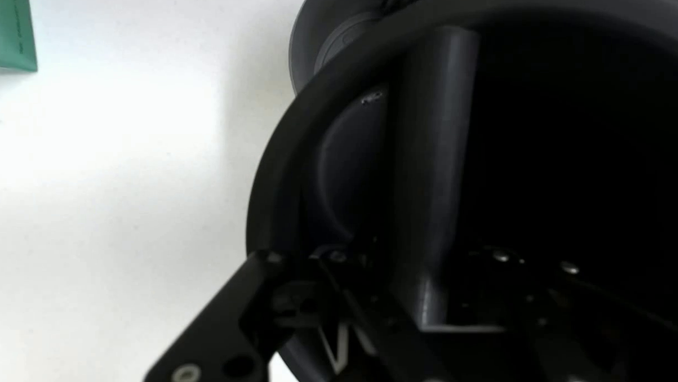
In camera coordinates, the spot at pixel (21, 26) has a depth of 43cm.
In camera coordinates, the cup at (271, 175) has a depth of 14cm.
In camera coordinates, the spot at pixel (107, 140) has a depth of 46cm.
